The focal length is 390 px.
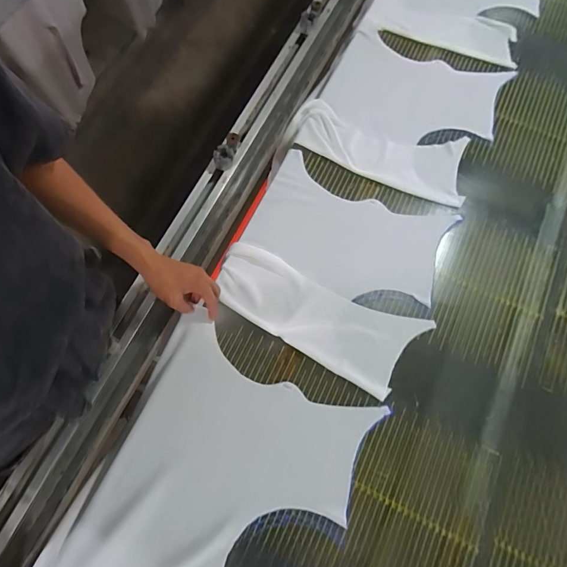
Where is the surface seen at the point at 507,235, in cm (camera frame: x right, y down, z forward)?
(42.7, -9.3, 81.6)

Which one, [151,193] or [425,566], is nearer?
[425,566]

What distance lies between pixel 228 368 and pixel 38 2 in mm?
1211

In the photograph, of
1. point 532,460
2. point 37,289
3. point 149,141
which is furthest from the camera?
point 149,141

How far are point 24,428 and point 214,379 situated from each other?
290mm

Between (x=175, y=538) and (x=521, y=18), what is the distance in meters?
1.402

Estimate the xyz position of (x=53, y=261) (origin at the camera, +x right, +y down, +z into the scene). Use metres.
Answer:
(-0.215, -0.020, 0.343)

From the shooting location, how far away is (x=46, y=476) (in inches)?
21.74

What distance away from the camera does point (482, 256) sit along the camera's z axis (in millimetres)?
790

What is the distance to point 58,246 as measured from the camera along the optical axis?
0.341 m

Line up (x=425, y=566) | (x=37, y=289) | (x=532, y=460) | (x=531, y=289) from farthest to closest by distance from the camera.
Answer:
(x=531, y=289) → (x=532, y=460) → (x=425, y=566) → (x=37, y=289)

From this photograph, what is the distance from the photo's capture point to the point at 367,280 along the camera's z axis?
0.740 meters

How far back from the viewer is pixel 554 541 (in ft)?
2.075

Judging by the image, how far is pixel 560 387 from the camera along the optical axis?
72.5 centimetres

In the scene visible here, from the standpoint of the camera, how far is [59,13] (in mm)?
1113

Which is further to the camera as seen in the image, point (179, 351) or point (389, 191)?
point (389, 191)

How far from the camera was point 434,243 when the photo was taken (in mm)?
782

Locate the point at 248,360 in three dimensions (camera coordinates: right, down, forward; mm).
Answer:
(-63, 131, 665)

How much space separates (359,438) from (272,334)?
21.5 cm

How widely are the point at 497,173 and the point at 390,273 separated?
0.331 metres

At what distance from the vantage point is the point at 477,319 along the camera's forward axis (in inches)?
29.38

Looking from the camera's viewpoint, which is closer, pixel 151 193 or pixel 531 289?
pixel 531 289

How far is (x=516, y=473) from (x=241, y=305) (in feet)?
1.670
